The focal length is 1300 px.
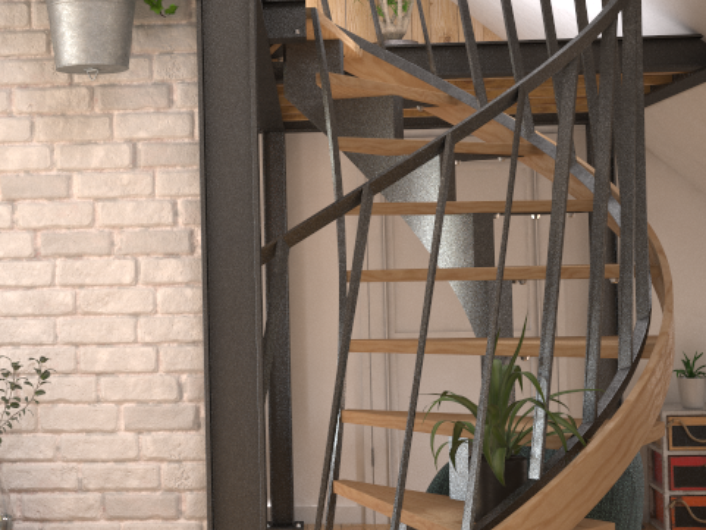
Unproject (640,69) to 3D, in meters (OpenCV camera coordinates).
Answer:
(0.89, -0.61, 4.16)

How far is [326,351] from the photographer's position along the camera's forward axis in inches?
311

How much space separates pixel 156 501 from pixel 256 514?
248 mm

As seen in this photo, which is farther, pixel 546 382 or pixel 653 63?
pixel 653 63

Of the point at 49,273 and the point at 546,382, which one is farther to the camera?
the point at 546,382

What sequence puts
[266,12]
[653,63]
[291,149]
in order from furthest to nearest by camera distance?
[291,149] > [653,63] > [266,12]

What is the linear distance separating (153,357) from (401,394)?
4855 mm

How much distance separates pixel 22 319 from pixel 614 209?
7.44ft

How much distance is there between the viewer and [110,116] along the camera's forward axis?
3.14 meters

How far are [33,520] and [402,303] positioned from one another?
16.1 feet

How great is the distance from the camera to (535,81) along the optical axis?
3.52 metres

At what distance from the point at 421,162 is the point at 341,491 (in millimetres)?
1337

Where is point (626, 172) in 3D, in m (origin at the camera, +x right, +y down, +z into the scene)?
(0.79, -0.27, 3.93)

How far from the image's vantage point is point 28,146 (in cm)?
313

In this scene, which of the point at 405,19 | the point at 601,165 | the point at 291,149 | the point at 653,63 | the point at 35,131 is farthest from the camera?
the point at 291,149

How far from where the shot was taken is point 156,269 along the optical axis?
3146mm

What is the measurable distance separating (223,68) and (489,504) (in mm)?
1404

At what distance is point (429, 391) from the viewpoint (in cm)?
792

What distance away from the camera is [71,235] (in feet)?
10.3

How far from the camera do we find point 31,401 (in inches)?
124

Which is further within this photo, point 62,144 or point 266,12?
point 266,12

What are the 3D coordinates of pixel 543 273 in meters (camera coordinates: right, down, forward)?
(0.62, 0.03, 4.35)

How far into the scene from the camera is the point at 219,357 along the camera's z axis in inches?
123
